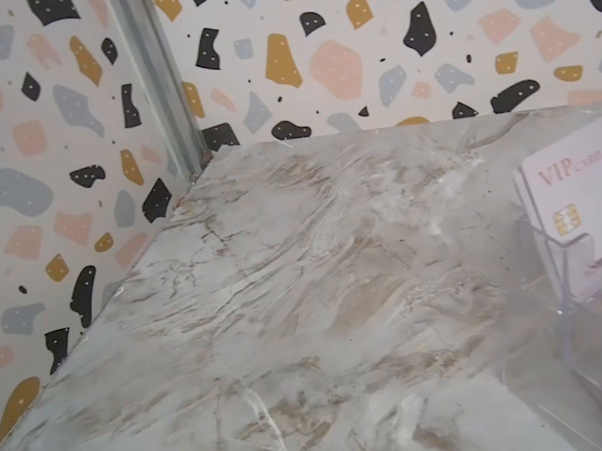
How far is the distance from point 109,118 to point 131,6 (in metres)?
0.109

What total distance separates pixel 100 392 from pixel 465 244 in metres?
0.271

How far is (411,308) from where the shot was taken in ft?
0.952

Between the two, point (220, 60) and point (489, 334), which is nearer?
point (489, 334)

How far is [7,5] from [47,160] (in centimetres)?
11.4

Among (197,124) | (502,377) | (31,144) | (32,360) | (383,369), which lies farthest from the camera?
(197,124)

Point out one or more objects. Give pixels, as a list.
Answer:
- clear plastic tray [591, 339]

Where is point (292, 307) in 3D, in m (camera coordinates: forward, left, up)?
(0.318, 0.005, -0.056)

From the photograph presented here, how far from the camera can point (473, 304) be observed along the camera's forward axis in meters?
0.280

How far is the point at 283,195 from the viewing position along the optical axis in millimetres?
453

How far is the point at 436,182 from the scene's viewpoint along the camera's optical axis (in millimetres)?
407

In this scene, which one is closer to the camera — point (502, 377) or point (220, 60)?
point (502, 377)

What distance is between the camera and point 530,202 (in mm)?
171

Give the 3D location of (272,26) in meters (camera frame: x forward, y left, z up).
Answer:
(0.510, 0.027, 0.186)

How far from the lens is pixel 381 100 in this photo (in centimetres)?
51.6

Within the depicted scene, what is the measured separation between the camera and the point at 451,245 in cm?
33.3

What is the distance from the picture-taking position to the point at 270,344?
11.59 inches

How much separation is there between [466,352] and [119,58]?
451mm
